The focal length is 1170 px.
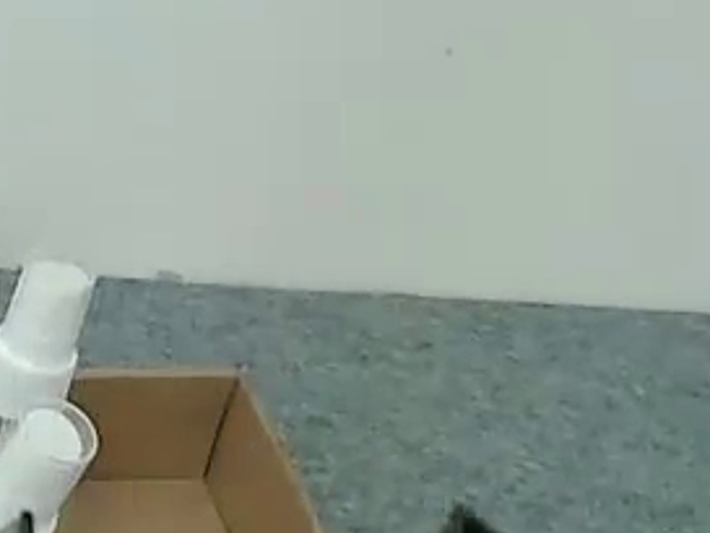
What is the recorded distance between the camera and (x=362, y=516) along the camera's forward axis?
486mm

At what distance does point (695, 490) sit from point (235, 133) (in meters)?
0.273

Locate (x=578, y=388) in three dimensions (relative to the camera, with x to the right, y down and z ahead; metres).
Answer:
(0.111, 0.062, 0.611)

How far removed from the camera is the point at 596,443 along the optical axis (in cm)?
58.3

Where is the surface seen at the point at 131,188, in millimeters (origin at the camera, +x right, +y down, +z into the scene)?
(-103, -37, 539)

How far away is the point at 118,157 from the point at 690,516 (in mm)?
309

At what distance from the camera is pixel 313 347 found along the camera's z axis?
22.24 inches

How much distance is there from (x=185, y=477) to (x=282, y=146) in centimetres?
17.0

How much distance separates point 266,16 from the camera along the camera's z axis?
51.2 centimetres

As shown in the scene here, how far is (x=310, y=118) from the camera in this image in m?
0.550

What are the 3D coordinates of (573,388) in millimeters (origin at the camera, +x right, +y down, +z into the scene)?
(109, 62, 610)

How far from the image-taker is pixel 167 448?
0.456 meters

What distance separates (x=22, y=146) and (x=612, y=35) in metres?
0.273

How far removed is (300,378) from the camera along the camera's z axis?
0.544 m

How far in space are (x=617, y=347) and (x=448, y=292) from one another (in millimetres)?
94

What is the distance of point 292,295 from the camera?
59.3 centimetres

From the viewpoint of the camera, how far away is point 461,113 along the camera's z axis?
22.58 inches

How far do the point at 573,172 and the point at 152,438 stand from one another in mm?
273
